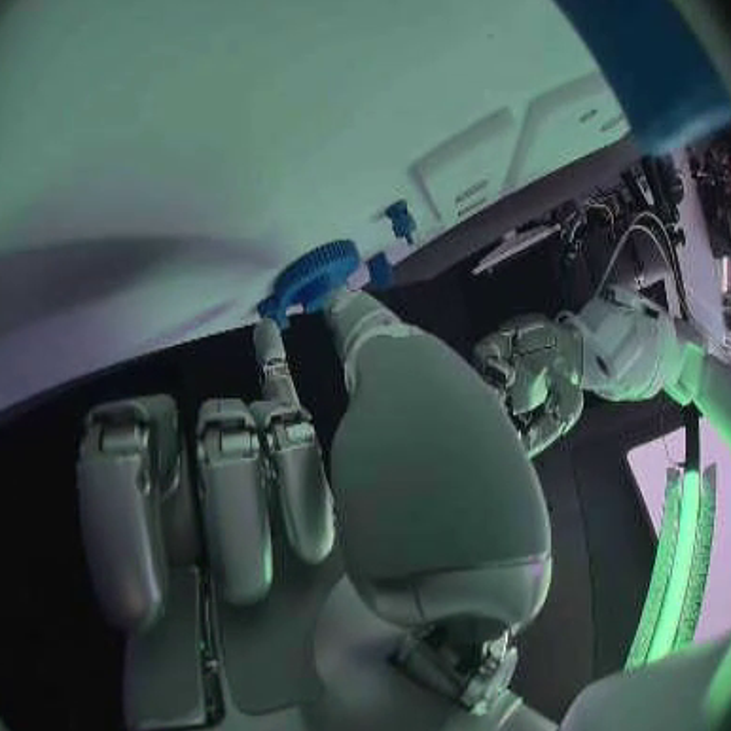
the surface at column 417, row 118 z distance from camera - 8 cm.
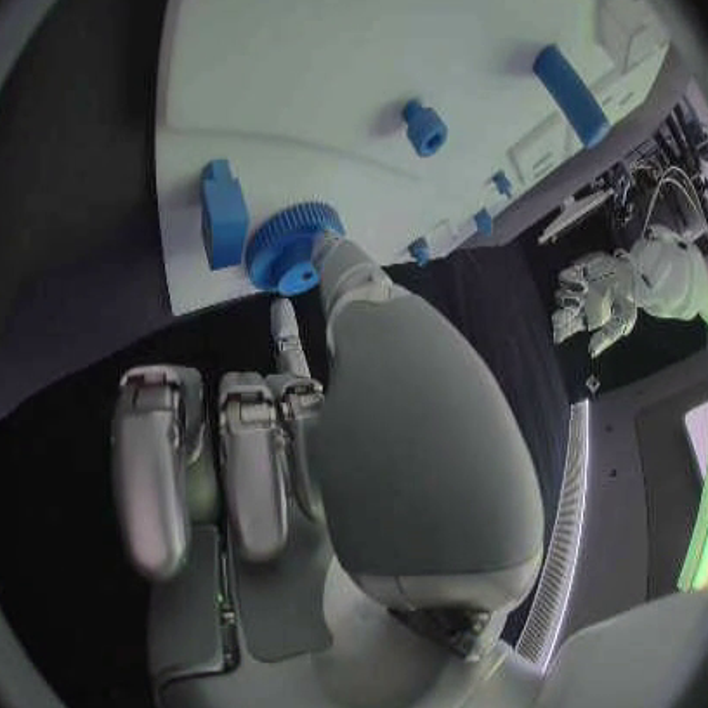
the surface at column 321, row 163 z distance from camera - 9 cm.
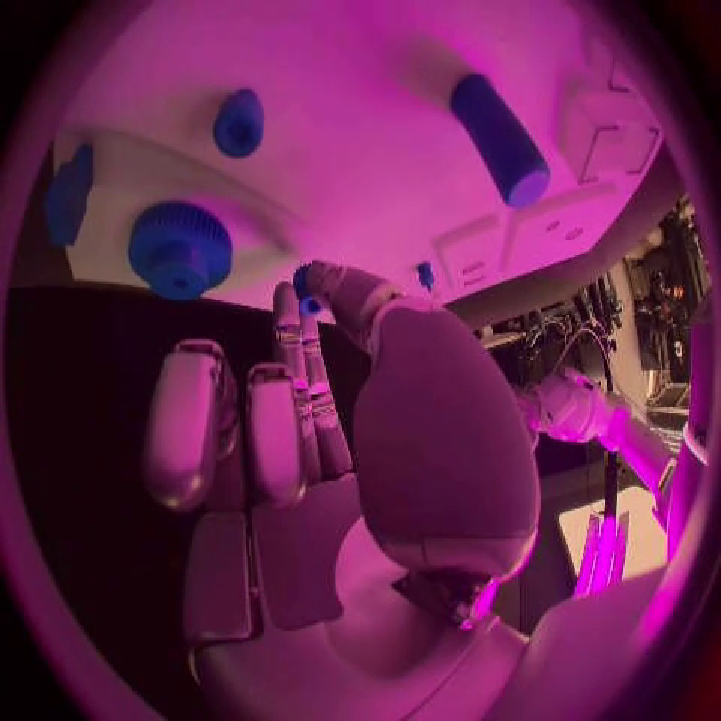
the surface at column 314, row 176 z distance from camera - 8 cm.
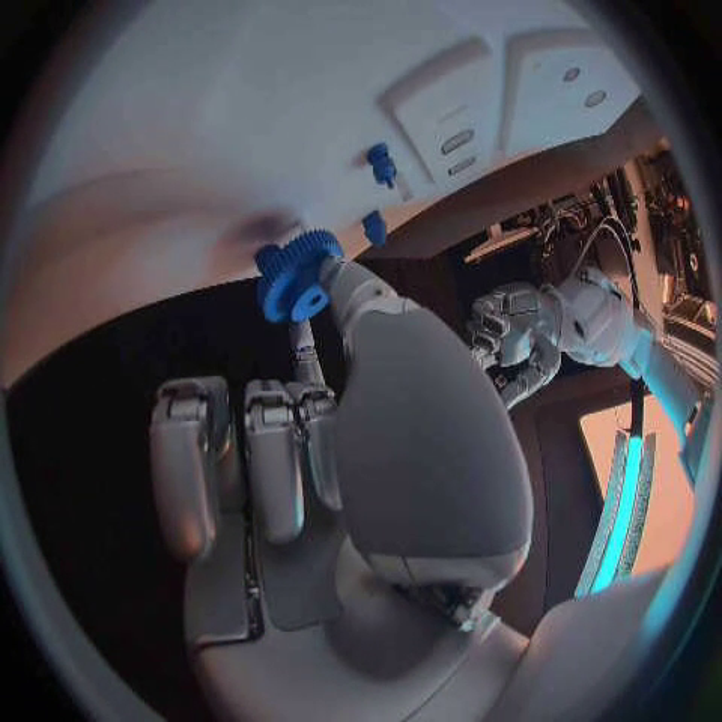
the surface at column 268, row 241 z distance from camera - 14 cm.
